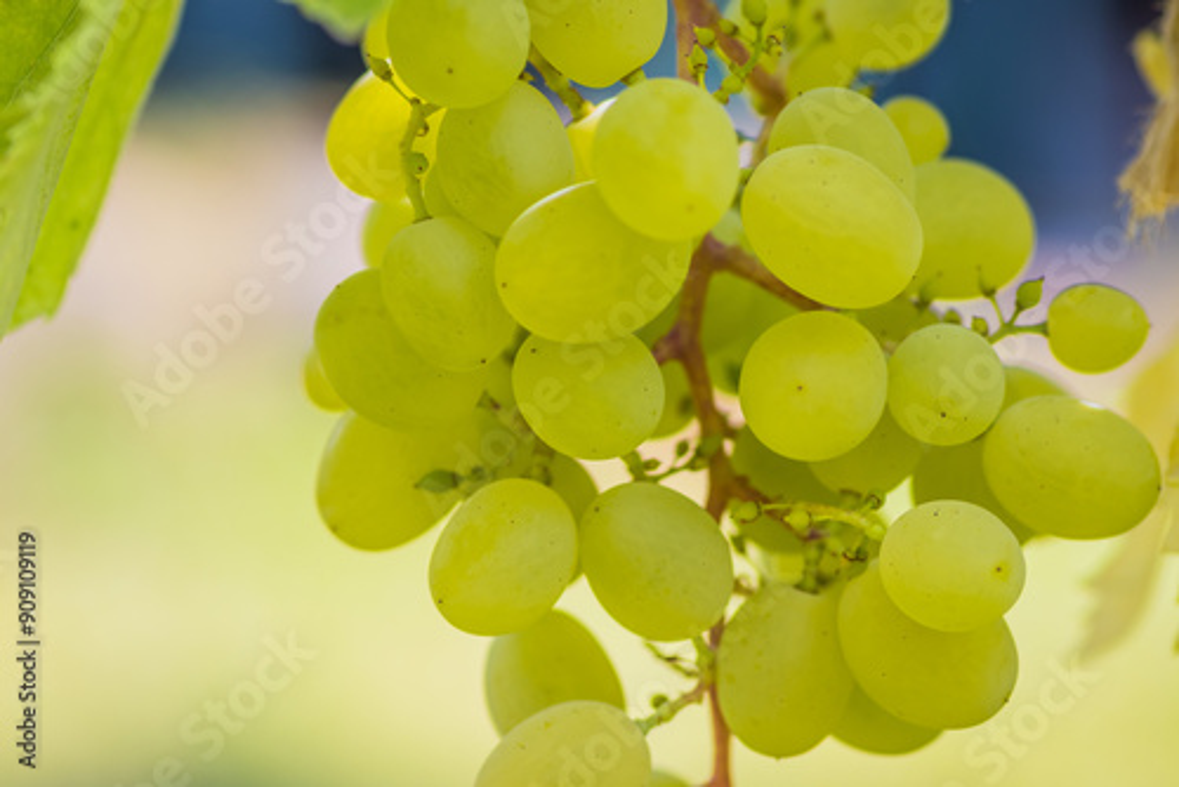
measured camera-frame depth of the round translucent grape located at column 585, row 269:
20 cm.
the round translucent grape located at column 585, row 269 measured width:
2 cm.
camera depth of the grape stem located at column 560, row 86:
23 cm.
